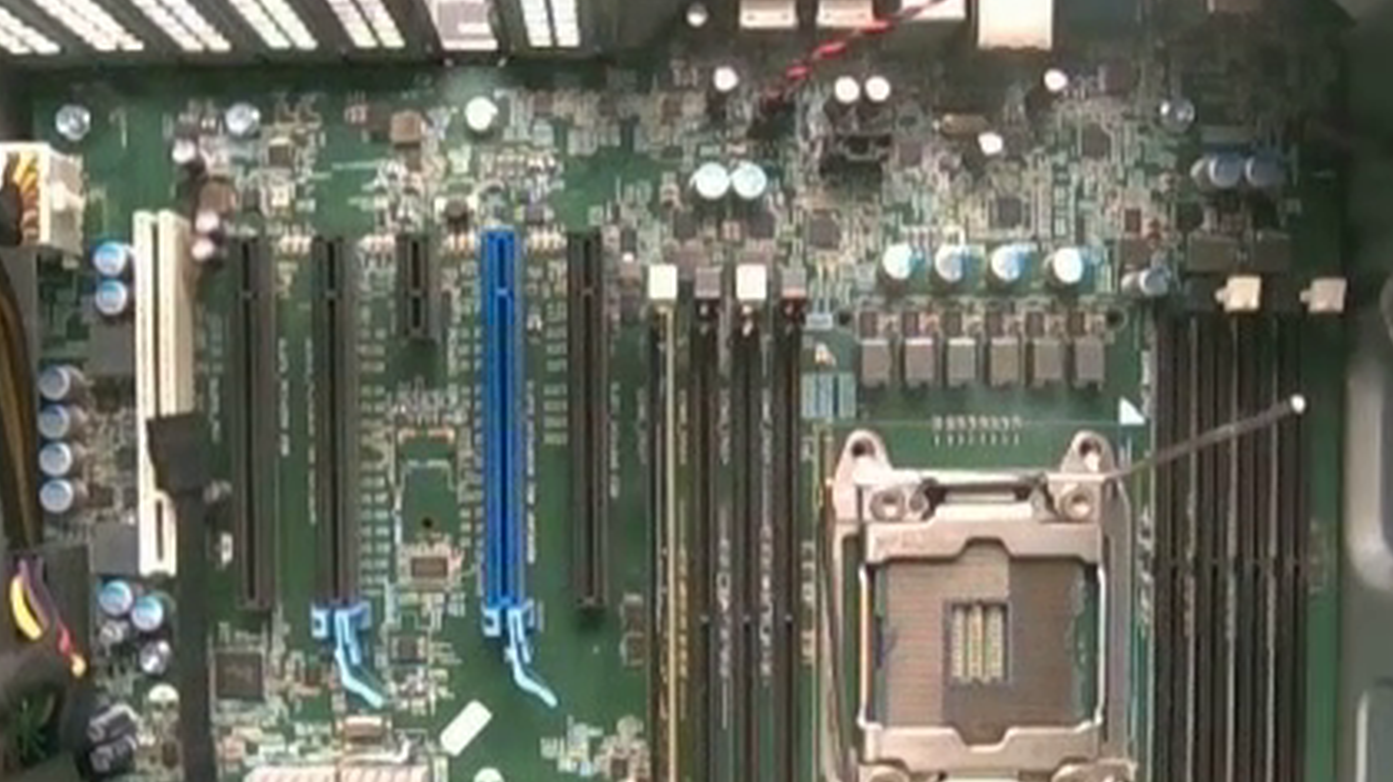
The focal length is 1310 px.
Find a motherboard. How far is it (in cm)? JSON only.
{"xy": [691, 412], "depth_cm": 32.1}
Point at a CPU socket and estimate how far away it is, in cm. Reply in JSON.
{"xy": [976, 584], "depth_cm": 32.1}
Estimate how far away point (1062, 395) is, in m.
0.32
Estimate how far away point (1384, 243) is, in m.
0.31
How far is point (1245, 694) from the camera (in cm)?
32.2
